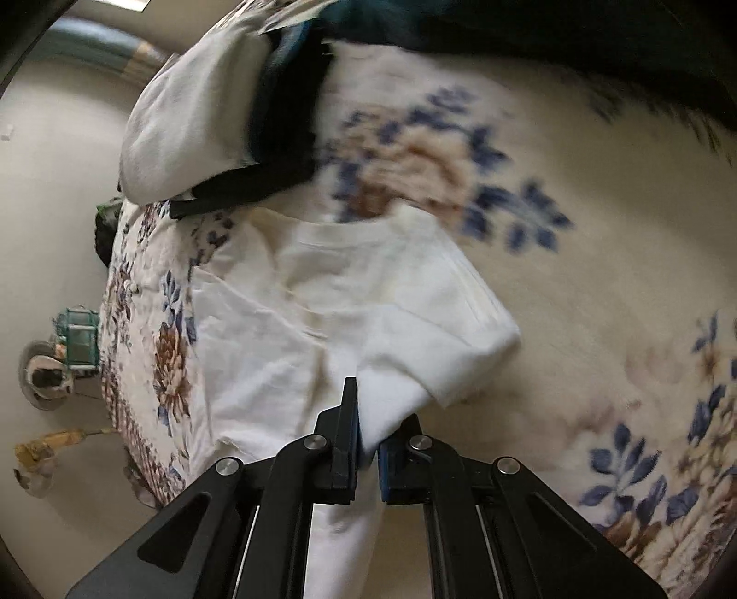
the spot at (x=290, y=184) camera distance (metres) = 0.273
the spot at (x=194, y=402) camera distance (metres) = 0.340
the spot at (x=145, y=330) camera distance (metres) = 0.442
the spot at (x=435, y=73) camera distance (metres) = 0.200
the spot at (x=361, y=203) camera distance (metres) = 0.235
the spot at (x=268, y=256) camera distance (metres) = 0.268
